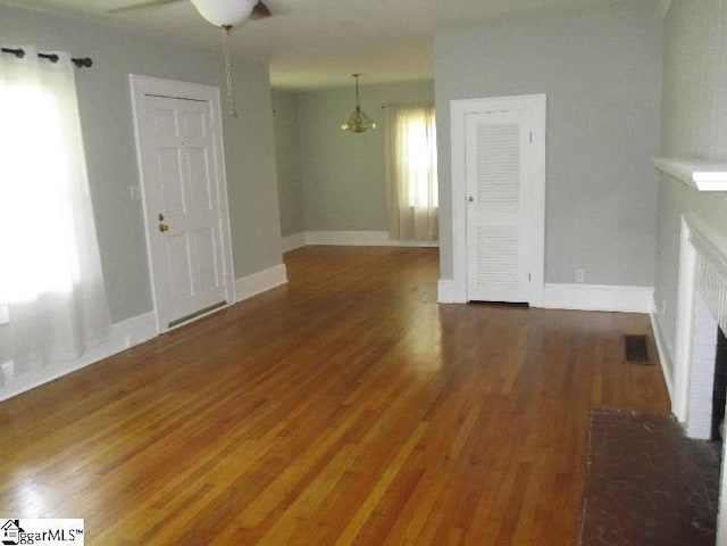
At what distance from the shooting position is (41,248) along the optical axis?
3.97 meters

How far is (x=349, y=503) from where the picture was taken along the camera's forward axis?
2.50 metres

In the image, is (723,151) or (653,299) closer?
(723,151)

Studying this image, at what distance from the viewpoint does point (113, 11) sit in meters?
3.68

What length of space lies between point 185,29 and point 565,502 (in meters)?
4.40

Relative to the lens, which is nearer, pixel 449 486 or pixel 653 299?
pixel 449 486

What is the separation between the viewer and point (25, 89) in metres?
3.83

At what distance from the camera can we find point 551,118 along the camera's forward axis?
17.0ft

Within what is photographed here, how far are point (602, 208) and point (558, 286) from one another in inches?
30.6

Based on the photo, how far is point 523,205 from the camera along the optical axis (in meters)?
5.39

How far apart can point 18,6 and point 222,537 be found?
3.65 m

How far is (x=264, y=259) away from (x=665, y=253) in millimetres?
4161

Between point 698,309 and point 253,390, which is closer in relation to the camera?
point 698,309

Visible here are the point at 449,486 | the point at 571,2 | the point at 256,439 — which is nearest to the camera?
the point at 449,486

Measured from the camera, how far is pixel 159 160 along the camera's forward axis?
17.0ft

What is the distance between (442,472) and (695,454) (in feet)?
3.82

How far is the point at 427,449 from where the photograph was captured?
2.93m

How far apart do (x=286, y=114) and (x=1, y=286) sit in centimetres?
649

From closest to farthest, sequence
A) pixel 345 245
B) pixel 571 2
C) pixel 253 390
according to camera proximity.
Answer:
pixel 253 390 < pixel 571 2 < pixel 345 245

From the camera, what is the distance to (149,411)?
141 inches

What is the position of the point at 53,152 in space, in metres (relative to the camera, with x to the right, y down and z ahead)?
(-2.08, -0.80, 4.03)

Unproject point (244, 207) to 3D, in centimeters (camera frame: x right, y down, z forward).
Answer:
(-128, -70, 646)

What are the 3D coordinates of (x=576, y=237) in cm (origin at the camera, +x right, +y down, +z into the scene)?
(187, -31, 527)
